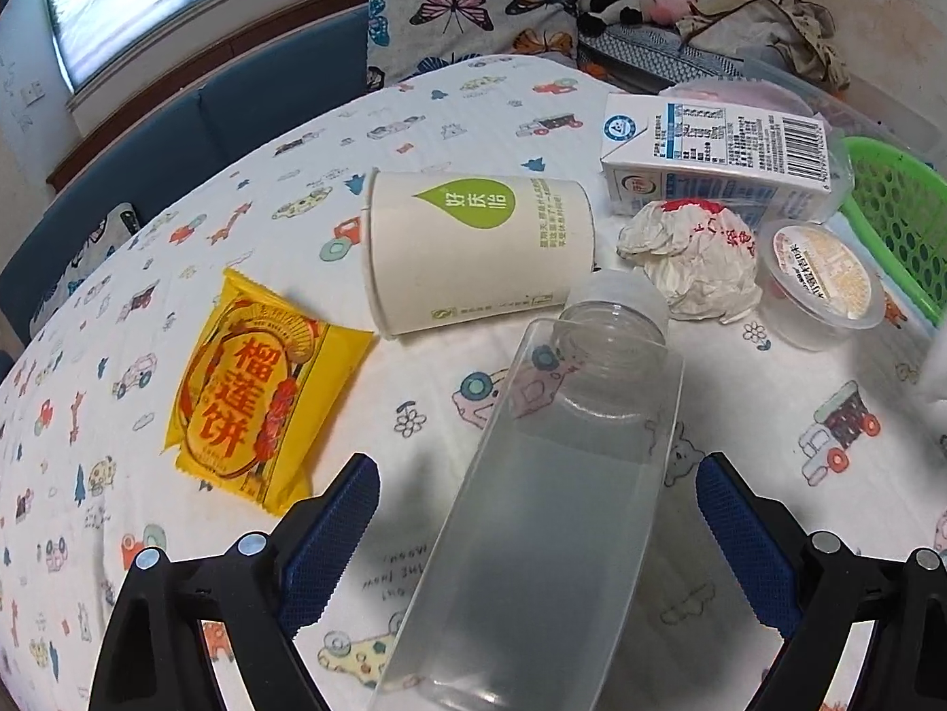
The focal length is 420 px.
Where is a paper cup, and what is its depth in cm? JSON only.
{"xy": [453, 246], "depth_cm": 13.6}
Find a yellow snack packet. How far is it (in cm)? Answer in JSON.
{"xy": [264, 375], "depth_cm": 14.5}
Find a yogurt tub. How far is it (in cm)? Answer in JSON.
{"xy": [820, 295], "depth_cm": 15.0}
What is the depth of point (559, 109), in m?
0.312
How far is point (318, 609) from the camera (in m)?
0.066
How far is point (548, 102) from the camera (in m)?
0.324
